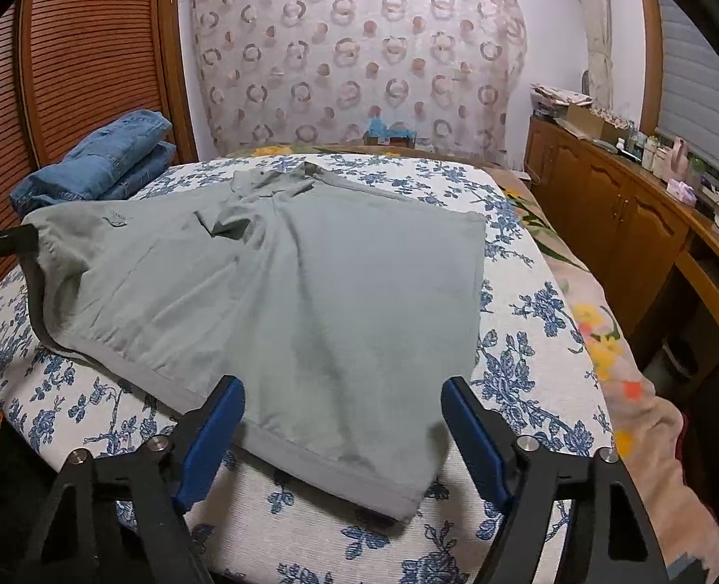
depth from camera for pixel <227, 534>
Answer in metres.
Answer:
0.070 metres
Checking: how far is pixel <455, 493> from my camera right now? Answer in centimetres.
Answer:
8.3 centimetres
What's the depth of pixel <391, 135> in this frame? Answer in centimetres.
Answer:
190.7 centimetres
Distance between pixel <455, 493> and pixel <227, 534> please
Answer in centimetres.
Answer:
7.1 centimetres
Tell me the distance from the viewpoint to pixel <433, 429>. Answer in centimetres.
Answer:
9.9 centimetres
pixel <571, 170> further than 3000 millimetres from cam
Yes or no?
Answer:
no
